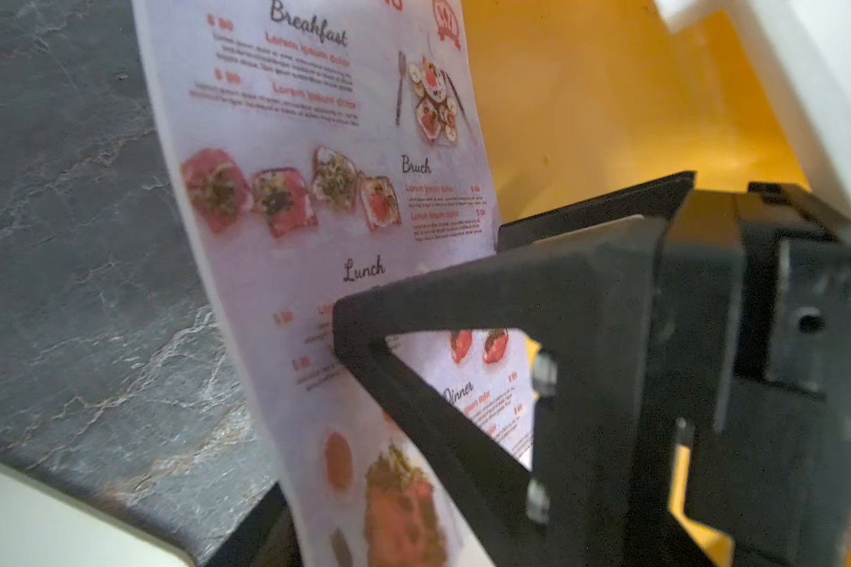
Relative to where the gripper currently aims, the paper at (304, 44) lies 1.6 inches to the left and 3.0 inches up.
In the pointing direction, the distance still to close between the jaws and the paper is 2.7 inches.
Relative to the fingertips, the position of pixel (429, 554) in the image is lower.
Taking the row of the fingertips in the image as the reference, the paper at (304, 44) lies above it.
